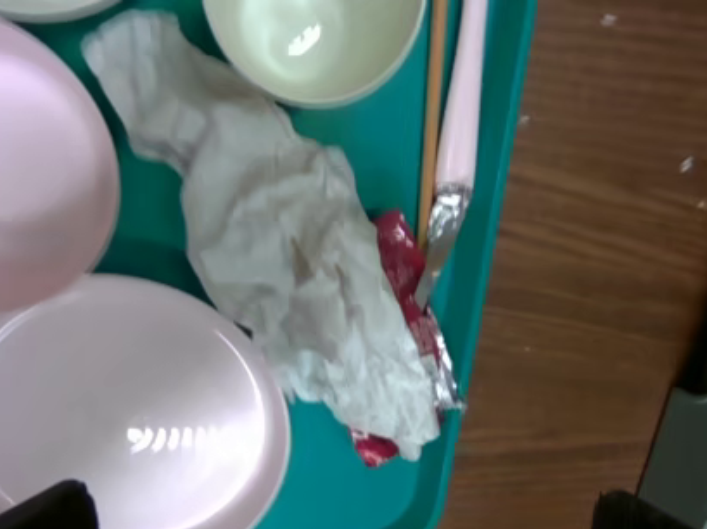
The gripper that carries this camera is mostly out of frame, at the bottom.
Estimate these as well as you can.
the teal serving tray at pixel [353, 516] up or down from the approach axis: down
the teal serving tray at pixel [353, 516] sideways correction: 5 mm right
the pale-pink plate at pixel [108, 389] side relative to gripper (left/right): left
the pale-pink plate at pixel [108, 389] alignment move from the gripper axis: 128 mm left, 98 mm down
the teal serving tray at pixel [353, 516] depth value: 363 mm
